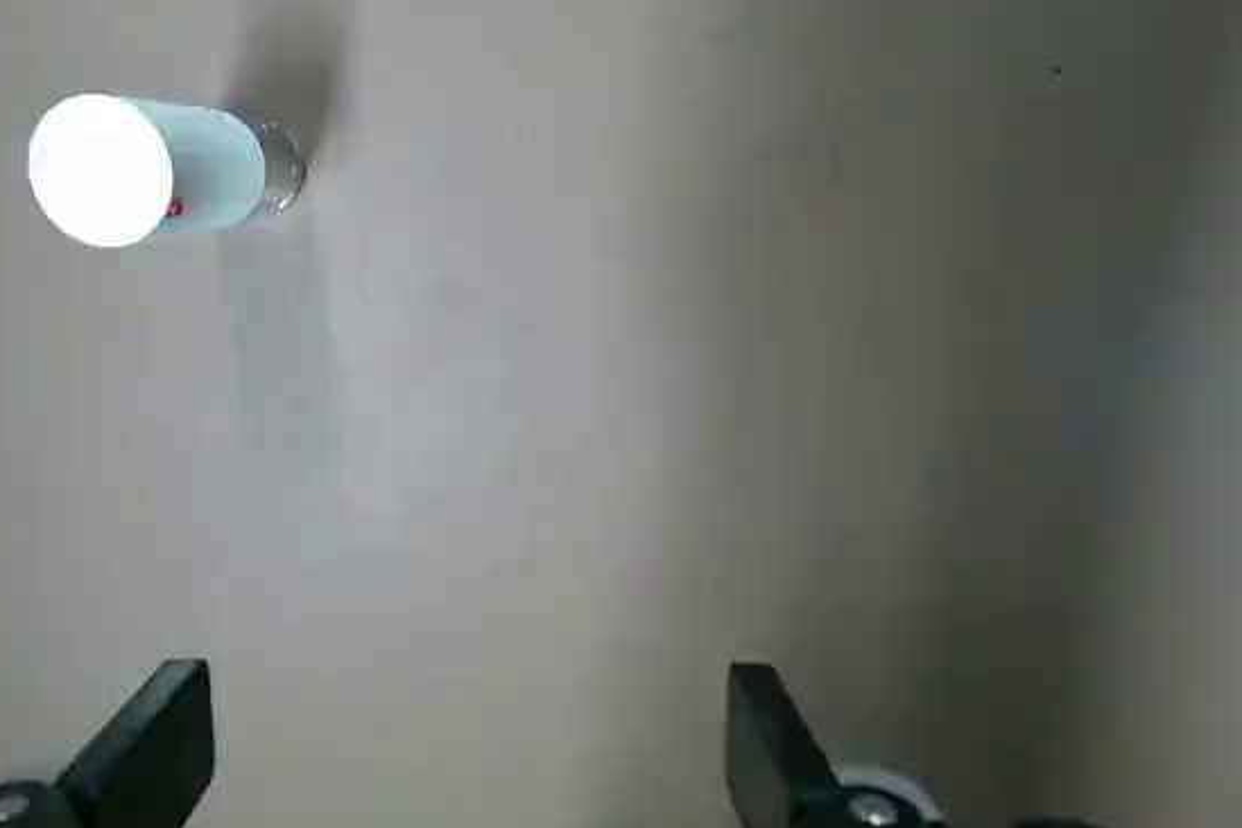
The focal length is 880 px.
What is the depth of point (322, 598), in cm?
58.8
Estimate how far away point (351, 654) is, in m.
0.598
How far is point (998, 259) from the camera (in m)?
0.510
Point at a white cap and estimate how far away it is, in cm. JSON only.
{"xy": [102, 179], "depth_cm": 34.8}
